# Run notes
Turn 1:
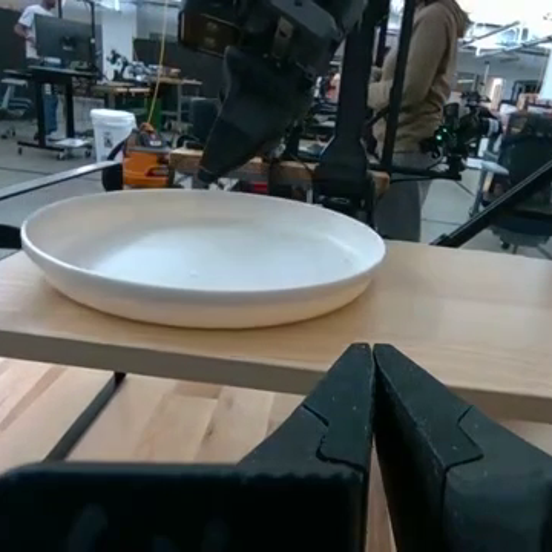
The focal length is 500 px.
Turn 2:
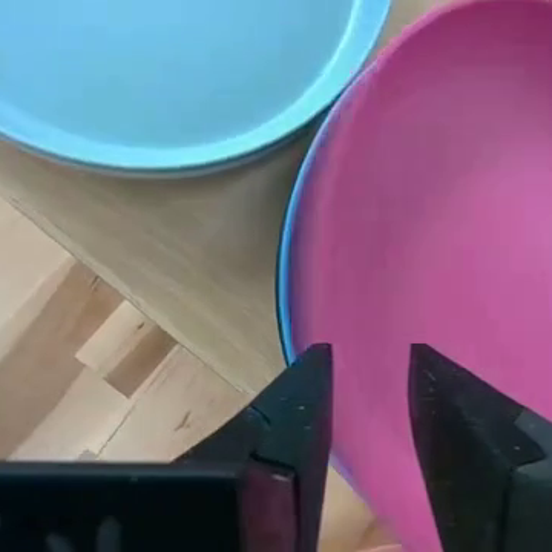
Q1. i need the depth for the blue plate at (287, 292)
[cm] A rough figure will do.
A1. 15 cm

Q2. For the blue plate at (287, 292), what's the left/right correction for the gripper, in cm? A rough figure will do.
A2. 2 cm left

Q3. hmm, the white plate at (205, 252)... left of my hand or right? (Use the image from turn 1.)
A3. Left

